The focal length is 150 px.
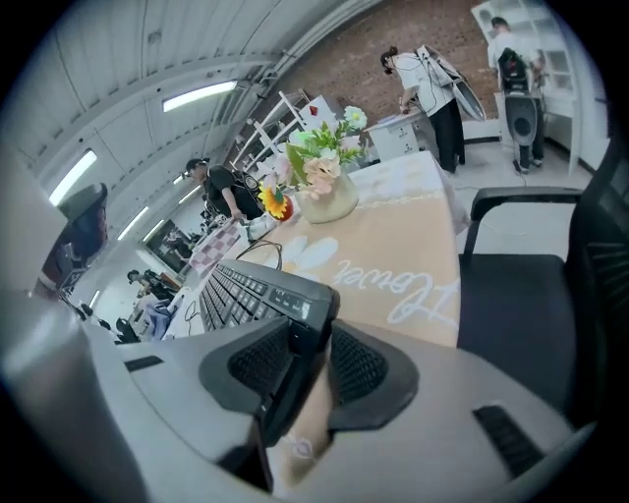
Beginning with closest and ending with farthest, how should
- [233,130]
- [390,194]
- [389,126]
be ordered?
[390,194] → [389,126] → [233,130]

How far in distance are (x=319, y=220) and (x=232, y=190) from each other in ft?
4.807

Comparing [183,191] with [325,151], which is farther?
[183,191]

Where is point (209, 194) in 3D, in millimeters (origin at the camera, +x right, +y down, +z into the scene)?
(-1073, -557, 1348)

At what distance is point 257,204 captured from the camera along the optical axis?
5.202 ft

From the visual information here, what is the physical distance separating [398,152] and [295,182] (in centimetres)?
183.3

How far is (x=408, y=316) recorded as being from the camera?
0.344ft

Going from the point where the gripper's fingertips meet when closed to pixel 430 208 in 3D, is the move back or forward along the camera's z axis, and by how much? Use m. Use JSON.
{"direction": "forward", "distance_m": 0.062}

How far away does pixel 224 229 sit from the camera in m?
1.312

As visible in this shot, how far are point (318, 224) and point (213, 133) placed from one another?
16.839ft

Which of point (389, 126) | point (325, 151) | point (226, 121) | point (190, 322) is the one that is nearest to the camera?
point (325, 151)

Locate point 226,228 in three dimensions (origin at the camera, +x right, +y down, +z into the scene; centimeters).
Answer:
(-82.0, -17.7, 132.1)

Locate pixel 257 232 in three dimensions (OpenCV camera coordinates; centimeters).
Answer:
(-16.7, -4.5, 45.0)

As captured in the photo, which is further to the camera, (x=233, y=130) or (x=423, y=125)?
(x=233, y=130)

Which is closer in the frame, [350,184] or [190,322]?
[350,184]

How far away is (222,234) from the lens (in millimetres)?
1308

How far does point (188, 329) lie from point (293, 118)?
395.5cm

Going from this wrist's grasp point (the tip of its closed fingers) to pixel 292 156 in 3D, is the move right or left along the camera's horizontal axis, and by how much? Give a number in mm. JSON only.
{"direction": "left", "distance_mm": 25}

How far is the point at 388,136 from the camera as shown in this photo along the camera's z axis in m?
1.339

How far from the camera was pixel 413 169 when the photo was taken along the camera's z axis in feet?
0.865

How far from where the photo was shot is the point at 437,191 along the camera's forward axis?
0.181 meters

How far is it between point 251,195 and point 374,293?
166.8cm

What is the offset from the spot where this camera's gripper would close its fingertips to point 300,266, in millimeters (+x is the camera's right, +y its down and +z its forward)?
(-11, -20, 134)

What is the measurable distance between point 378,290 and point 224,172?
5.592ft

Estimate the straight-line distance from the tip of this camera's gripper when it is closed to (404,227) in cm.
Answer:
16.6

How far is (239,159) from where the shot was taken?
3933mm

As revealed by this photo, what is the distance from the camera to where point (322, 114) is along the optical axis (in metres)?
1.951
